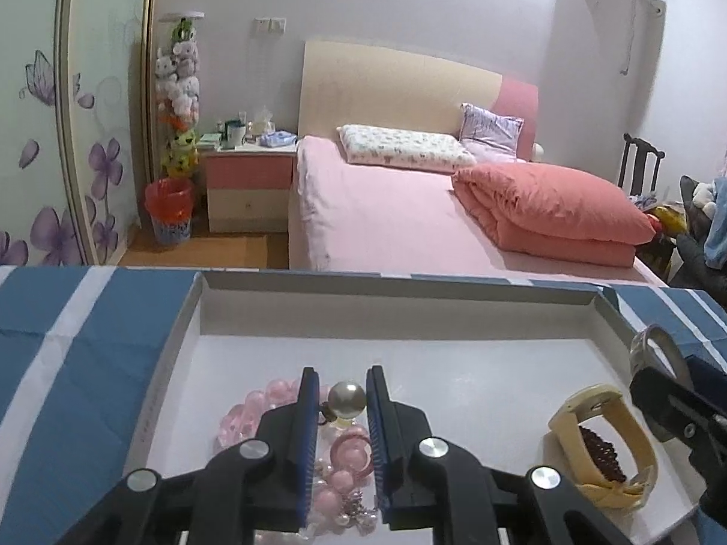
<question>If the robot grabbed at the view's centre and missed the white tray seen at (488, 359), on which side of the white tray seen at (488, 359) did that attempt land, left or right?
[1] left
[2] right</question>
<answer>1</answer>
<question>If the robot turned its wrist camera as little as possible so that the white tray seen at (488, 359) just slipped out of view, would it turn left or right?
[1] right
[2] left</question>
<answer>2</answer>
